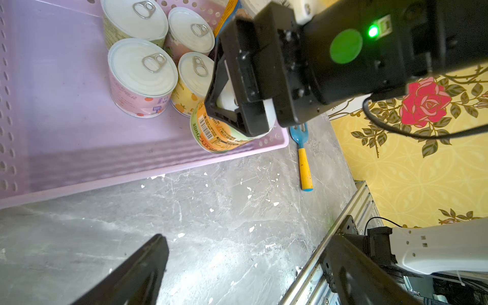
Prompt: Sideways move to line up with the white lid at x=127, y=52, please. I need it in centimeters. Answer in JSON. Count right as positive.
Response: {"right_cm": -14.0}

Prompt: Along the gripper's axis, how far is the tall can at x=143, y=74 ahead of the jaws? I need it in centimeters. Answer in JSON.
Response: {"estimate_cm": 16.2}

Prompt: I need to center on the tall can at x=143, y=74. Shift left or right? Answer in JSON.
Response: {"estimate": "left"}

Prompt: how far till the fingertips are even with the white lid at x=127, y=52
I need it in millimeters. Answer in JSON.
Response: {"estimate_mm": 168}

